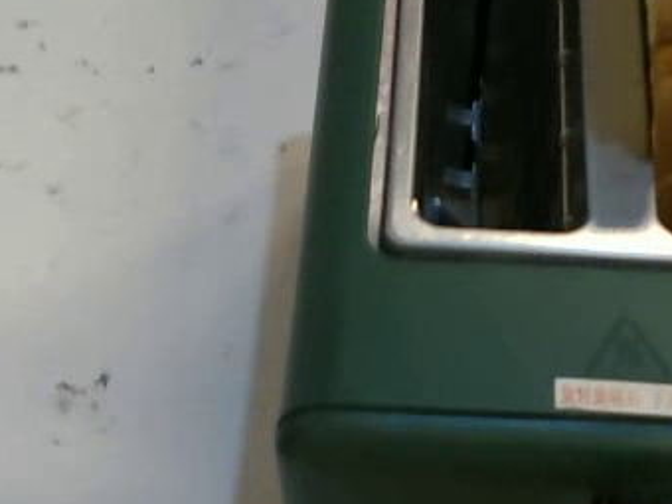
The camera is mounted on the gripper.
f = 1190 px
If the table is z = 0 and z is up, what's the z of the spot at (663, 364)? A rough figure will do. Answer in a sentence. The spot at (663, 364) is 16 cm above the table.
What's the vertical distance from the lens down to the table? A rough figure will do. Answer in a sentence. The lens's height over the table is 34 cm.
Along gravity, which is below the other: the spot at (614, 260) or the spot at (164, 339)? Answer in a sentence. Of the spot at (614, 260) and the spot at (164, 339), the spot at (164, 339) is lower.
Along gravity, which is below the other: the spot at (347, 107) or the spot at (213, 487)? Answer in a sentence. The one that's lower is the spot at (213, 487).
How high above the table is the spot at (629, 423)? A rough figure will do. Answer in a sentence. The spot at (629, 423) is 16 cm above the table.
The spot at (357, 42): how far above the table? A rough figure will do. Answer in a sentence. Measured up from the table, the spot at (357, 42) is at 16 cm.
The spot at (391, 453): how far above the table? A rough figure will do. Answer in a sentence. Relative to the table, the height of the spot at (391, 453) is 15 cm.
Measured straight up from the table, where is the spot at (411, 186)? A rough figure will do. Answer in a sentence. Relative to the table, the height of the spot at (411, 186) is 16 cm.
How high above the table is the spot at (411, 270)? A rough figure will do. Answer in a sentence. Measured up from the table, the spot at (411, 270) is at 16 cm.
